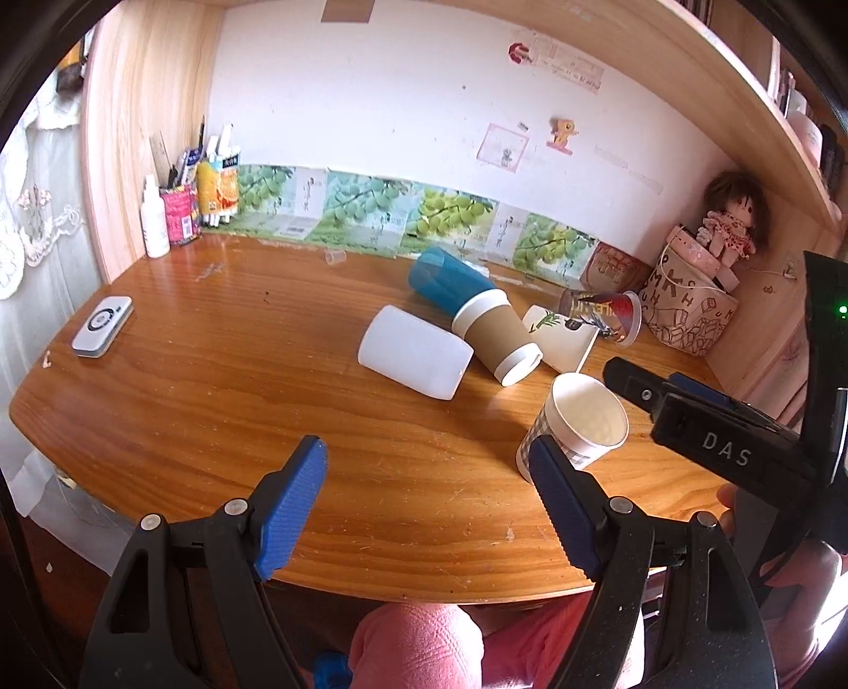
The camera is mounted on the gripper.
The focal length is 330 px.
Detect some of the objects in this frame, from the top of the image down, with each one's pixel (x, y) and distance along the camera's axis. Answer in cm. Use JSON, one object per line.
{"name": "pink pen holder", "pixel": [181, 205], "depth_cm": 36.4}
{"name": "blue plastic cup", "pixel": [444, 279], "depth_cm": 38.0}
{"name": "beige patterned basket", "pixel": [682, 307], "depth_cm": 47.3}
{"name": "white paper cup", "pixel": [564, 349], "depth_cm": 33.4}
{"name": "white plastic cup", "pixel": [427, 359], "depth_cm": 27.0}
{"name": "white paper cup", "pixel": [586, 420], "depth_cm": 23.6}

